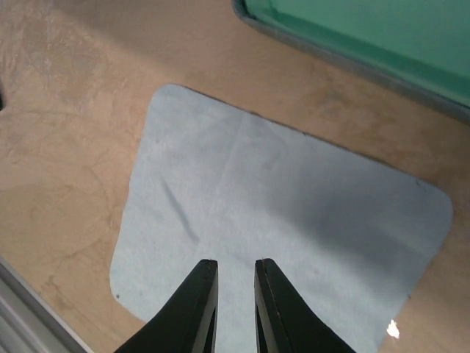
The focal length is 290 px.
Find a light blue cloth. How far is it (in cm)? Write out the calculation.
Pixel: (232, 187)
Opposite edges: (129, 191), (406, 298)
Apparent span = sqrt((406 - 129)^2 + (298 - 191)^2) = 297 px
True span: about 14.1 cm
Distance = focal length * true span / apparent span = 290 * 14.1 / 297 = 13.8 cm
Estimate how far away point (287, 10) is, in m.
0.11
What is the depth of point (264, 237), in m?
0.13
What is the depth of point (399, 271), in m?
0.11
